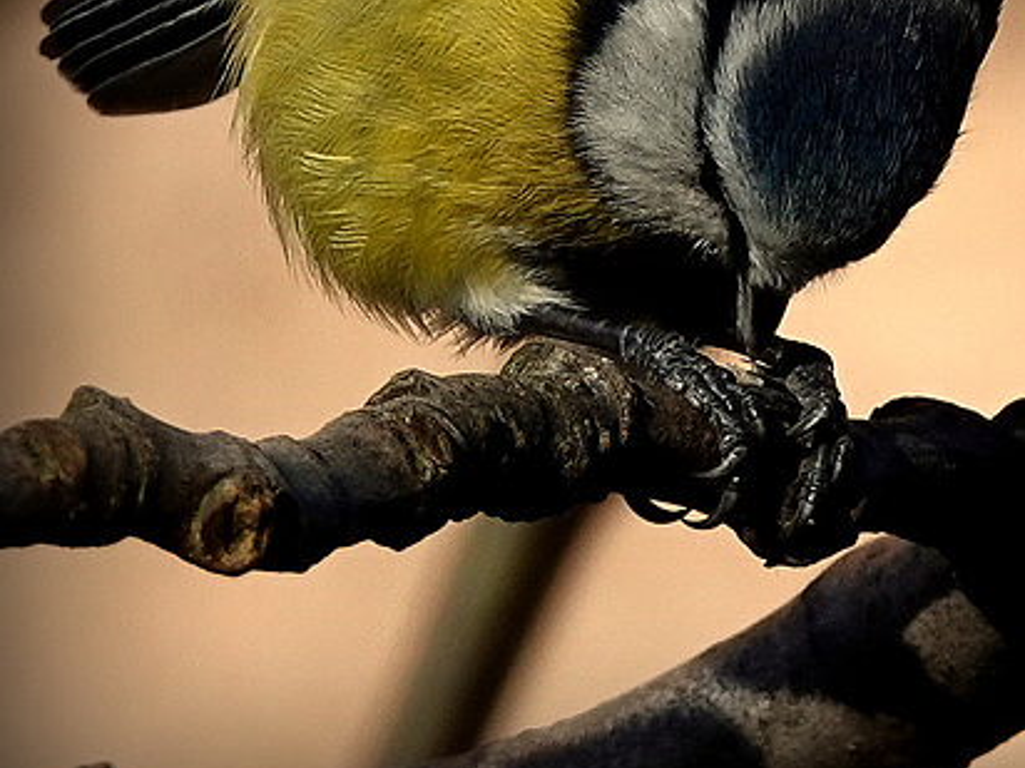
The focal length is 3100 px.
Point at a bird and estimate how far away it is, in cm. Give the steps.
Location: (580, 13)
Opposite edges: (51, 21), (998, 6)
Apparent size = sqrt((998 - 51)^2 + (21 - 6)^2) = 947 px
Real size ≈ 7.5 cm
Depth = focal length * real size / apparent size = 3100 * 7.5 / 947 = 24.6 cm
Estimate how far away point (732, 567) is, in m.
0.291
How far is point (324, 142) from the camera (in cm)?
25.0
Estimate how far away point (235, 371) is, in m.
0.290
